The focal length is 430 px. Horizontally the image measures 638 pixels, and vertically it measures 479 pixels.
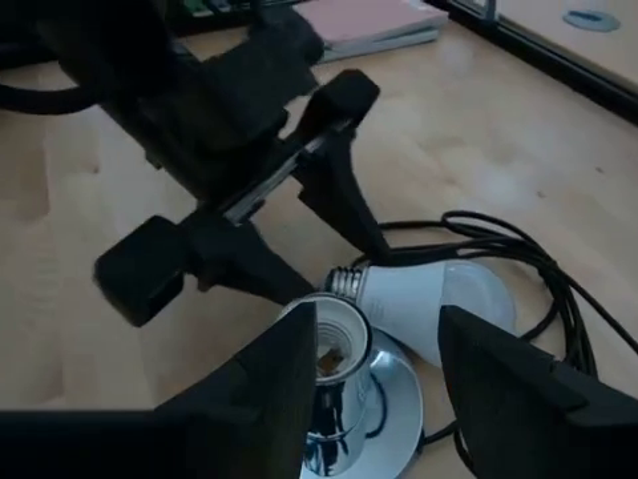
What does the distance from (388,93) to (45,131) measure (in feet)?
1.099

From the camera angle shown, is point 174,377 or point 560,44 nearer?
point 174,377

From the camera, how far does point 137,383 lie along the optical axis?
243 millimetres

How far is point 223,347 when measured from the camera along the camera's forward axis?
25.7 centimetres

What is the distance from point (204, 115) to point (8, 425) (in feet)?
0.532

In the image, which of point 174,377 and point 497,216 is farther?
point 497,216

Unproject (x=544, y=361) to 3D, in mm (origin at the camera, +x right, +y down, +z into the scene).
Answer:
(39, 21, 72)

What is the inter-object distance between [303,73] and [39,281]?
0.230 meters

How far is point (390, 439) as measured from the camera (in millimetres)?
201

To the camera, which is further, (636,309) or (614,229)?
(614,229)

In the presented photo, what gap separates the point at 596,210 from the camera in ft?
1.070

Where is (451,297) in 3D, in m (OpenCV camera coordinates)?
(0.065, 0.028, 0.210)

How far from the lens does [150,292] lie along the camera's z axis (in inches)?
6.85

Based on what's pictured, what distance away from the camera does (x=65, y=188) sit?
35.8 cm

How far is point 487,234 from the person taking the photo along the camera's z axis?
307 millimetres

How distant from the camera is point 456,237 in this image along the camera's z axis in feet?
1.024

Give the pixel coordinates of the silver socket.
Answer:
(334,349)

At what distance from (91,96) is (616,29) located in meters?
0.630
